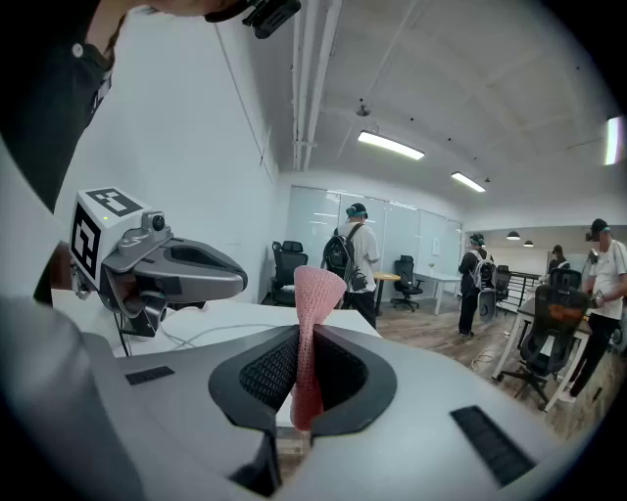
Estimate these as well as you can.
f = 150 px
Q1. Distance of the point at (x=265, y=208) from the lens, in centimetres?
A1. About 216.6 centimetres

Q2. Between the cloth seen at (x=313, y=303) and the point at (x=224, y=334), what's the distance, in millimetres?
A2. About 532 millimetres

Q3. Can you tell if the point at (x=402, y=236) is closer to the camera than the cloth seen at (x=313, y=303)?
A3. No

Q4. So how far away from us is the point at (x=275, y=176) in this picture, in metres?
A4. About 2.602 metres

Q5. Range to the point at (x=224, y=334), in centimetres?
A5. About 44.5 centimetres

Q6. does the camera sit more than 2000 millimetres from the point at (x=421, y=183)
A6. Yes

